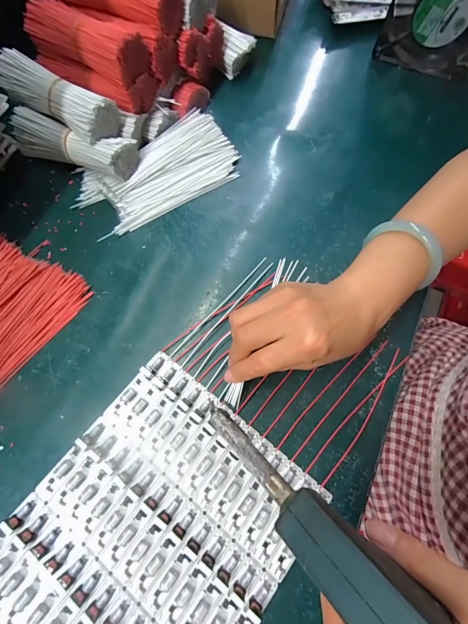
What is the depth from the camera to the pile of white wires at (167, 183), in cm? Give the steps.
Edges: (72, 208), (218, 126)
Actual size across the view ≈ 19.1 cm
Size in pixels = √((218 − 72)² + (208 − 126)²) = 167 px
Focal length ≈ 300 px
Distance from the camera = focal length × actual size / size in pixels = 300 × 19.1 / 167 = 34.3 cm
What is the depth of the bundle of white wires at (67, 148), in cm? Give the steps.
Edges: (11, 124), (138, 163)
Actual size across the view ≈ 14.6 cm
Size in pixels = √((138 − 11)² + (163 − 124)²) = 133 px
Distance from the camera = focal length × actual size / size in pixels = 300 × 14.6 / 133 = 32.9 cm
